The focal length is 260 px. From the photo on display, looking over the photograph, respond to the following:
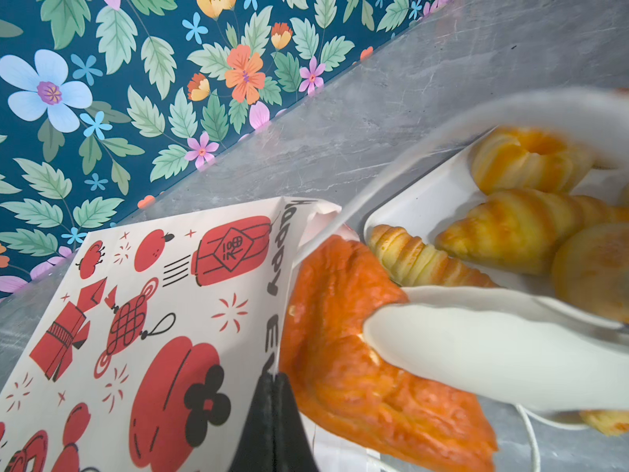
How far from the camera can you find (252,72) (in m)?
0.43

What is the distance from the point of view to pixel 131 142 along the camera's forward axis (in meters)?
0.37

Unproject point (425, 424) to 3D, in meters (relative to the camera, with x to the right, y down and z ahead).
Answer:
(0.050, 0.081, 0.130)

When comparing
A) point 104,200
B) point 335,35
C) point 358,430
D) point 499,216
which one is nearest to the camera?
point 358,430

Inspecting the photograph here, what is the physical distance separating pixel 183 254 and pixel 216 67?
0.34 metres

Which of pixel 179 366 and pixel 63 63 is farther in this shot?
pixel 63 63

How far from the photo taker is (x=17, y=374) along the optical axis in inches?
7.58

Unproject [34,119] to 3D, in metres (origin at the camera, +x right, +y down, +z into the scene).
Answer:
(-0.357, -0.141, 0.288)

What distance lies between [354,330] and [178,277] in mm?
113

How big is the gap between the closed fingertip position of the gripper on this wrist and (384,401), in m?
0.07

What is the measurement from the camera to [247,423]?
0.07 m

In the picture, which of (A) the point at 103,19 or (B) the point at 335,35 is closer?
(A) the point at 103,19

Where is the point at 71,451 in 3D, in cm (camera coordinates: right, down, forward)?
(-14.2, 11.8, 13.2)

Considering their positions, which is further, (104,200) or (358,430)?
(104,200)

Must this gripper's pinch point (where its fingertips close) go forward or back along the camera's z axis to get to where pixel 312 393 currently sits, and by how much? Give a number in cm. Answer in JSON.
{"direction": "forward", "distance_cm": 4.6}

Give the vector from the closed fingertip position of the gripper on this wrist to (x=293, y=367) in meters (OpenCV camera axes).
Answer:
(0.002, 0.018, 0.056)

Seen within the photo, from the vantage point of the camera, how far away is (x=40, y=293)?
34.4cm

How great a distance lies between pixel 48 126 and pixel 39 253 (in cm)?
20.4

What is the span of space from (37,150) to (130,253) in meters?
0.27

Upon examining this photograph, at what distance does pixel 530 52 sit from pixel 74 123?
65.9cm

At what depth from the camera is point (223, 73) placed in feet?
1.32

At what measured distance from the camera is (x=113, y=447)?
4.83 inches

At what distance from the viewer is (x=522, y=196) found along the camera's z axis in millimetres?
263

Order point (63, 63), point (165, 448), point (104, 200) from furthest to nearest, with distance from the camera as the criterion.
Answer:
point (104, 200) → point (63, 63) → point (165, 448)

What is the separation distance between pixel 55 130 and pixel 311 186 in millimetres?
352

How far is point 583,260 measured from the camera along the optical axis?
215 mm

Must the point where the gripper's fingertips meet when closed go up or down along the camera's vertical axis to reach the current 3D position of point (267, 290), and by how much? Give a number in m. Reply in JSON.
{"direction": "up", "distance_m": 0.027}
